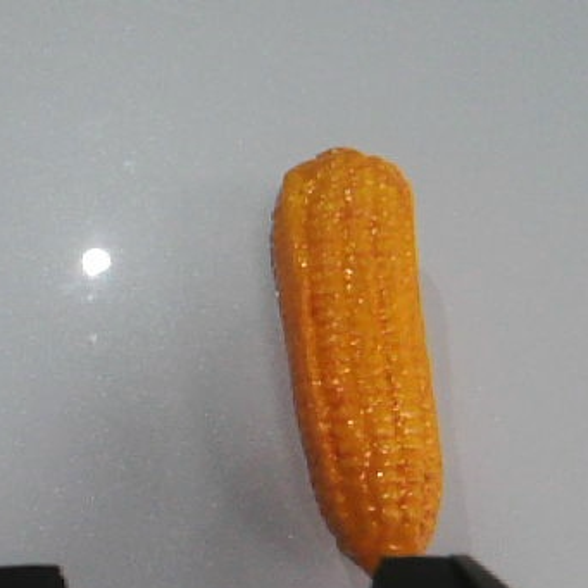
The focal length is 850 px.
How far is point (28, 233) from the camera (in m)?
0.321
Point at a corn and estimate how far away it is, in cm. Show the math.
Pixel: (340, 240)
Opposite edges: (290, 367), (427, 351)
Size in pixels = √((427 - 290)² + (367 - 351)²) = 138 px
Actual size ≈ 4.0 cm
Depth = focal length × actual size / size in pixels = 850 × 4.0 / 138 = 24.6 cm
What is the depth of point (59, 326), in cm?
30.6
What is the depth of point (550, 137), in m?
0.310
